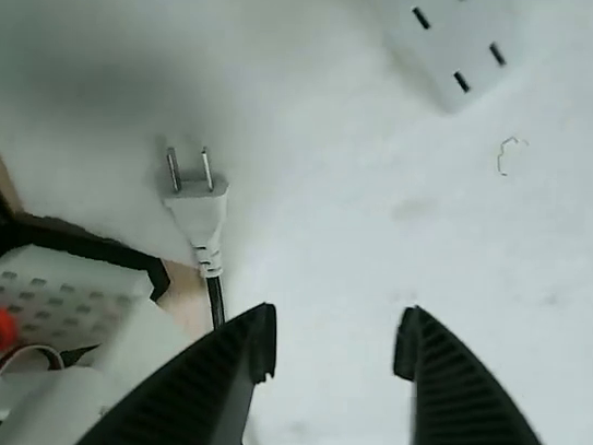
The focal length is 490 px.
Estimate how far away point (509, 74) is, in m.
0.18
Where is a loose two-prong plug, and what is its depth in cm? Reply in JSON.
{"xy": [194, 201], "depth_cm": 18.9}
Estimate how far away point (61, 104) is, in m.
0.17
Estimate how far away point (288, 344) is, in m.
0.22
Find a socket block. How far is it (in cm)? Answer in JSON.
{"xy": [452, 45], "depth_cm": 17.2}
